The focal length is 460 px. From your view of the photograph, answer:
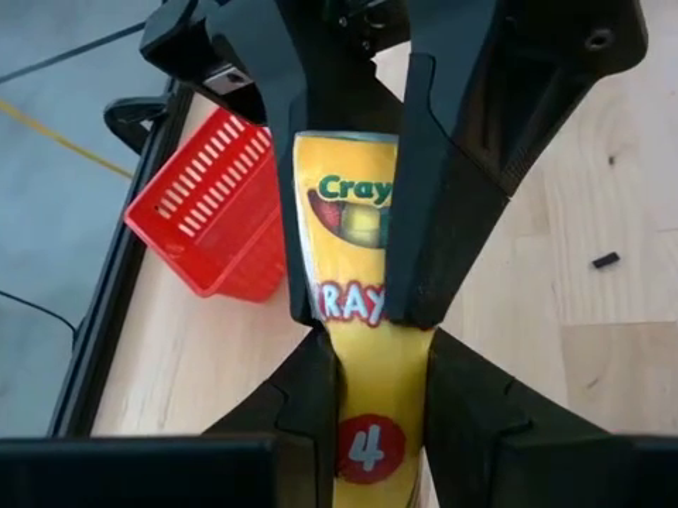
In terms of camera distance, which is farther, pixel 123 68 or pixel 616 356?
pixel 123 68

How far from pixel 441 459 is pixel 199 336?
25.7cm

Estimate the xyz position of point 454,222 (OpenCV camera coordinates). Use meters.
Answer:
(0.021, -0.006, 0.085)

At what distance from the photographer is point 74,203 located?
2.056 meters

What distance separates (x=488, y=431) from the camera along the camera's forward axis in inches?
2.54

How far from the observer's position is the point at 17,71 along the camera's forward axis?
3.057 meters

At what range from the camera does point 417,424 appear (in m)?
0.090

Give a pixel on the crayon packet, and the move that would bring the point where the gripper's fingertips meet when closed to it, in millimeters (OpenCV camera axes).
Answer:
[359,282], offset (-4, -15, -22)

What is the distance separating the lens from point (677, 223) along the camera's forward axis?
0.226m

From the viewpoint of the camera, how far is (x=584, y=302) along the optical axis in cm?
22.7

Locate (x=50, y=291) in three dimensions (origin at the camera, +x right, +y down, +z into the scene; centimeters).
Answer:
(-118.7, 15.4, 183.8)

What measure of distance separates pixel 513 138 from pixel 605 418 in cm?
16.6

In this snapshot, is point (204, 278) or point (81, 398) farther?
point (81, 398)

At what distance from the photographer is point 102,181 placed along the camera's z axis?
204.7cm

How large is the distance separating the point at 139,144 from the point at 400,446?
0.446m

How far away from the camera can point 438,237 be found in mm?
83

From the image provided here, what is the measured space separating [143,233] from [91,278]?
171.5cm

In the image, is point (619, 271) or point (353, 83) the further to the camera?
point (619, 271)
